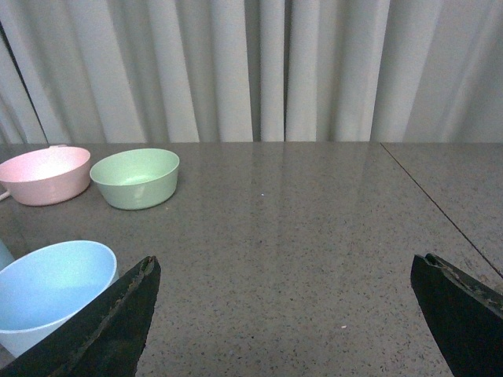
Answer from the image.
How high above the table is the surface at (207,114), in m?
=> 0.049
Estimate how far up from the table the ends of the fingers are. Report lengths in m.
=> 0.153
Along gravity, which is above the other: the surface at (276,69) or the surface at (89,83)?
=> surface at (276,69)
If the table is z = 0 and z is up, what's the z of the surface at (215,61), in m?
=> 0.152
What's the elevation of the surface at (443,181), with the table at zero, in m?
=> 0.000
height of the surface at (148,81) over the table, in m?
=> 0.115
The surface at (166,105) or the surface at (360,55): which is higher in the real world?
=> surface at (360,55)
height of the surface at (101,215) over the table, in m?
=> 0.000
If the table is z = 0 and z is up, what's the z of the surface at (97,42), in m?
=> 0.187
